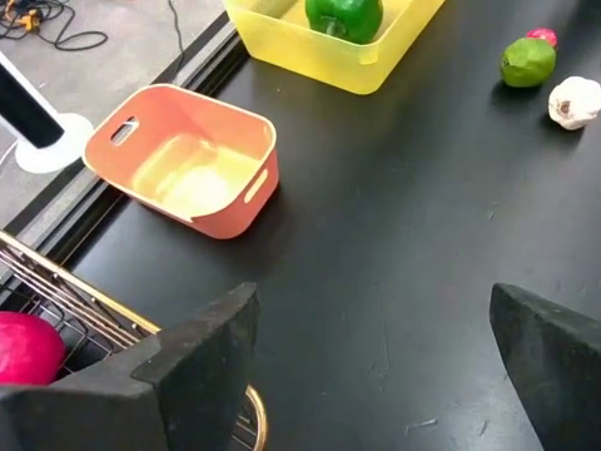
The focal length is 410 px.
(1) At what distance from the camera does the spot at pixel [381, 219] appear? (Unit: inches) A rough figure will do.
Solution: 14
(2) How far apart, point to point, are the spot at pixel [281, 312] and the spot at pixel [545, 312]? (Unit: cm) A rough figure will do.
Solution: 25
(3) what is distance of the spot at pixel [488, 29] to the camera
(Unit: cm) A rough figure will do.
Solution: 44
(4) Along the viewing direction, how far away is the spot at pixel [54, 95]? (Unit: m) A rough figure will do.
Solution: 1.88
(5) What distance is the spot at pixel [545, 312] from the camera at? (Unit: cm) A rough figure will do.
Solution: 8
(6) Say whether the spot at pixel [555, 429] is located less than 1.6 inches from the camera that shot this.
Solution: no
